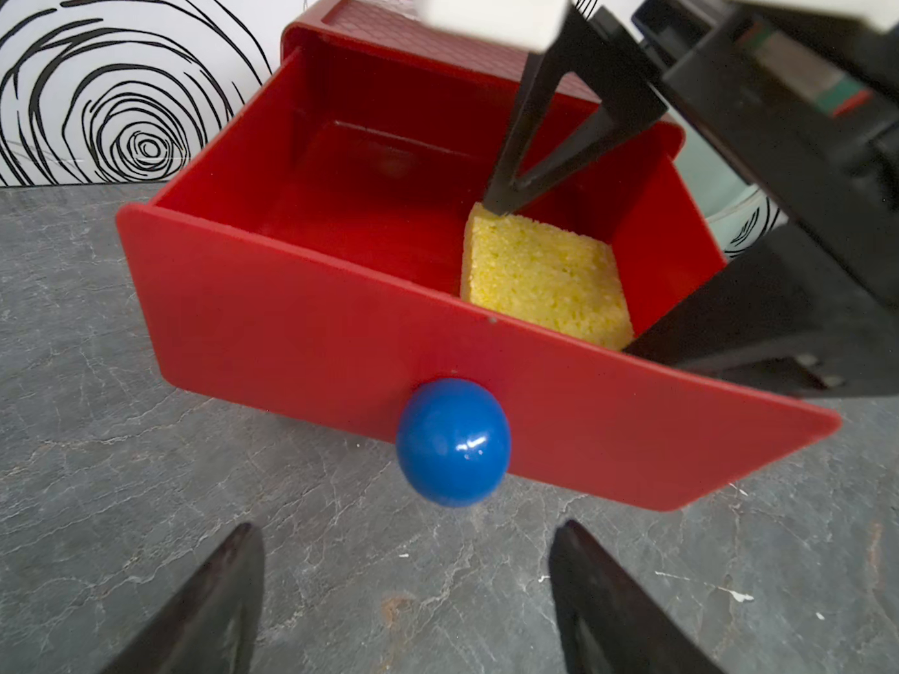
(1) What's the horizontal offset of the blue knob from the tool tip in this view? Roughly is fine.
Solution: 11 mm right
(2) How far does the yellow sponge sit to either side of the jaws? Roughly is fine.
Solution: 58 mm right
(3) Along the approach direction, how far is the yellow sponge past the fingertips? Roughly is fine.
Solution: 112 mm
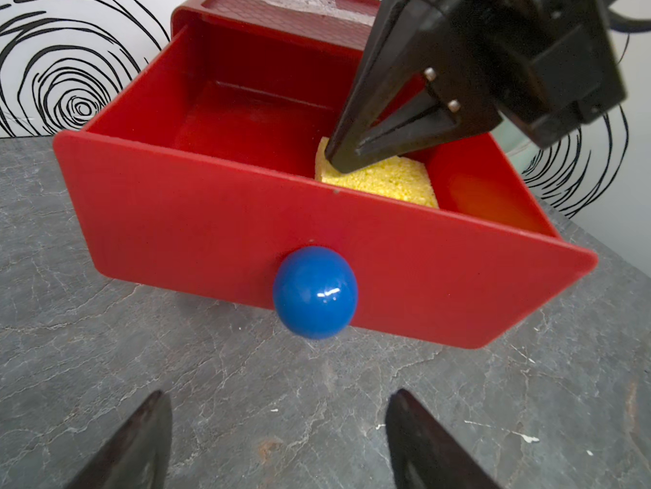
(4) What's the horizontal offset of the yellow sponge from the tool tip in this view? Roughly is fine.
Solution: 73 mm right
(5) How far does the blue knob sit to either side of the jaws? Roughly is fine.
Solution: 13 mm right
(6) Along the approach direction, how far is the yellow sponge past the fingertips? Roughly is fine.
Solution: 124 mm
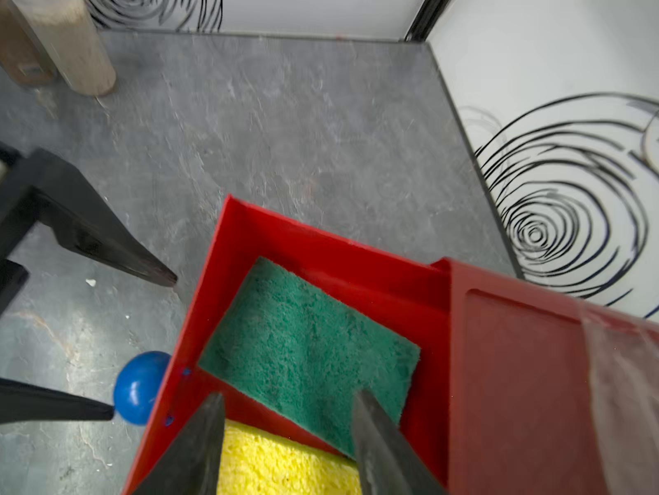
(7) What's the horizontal offset of the yellow sponge from the tool tip in this view? Roughly is fine.
Solution: 13 mm left
(8) Along the approach direction, how far is the yellow sponge past the fingertips? Roughly is fine.
Solution: 19 mm
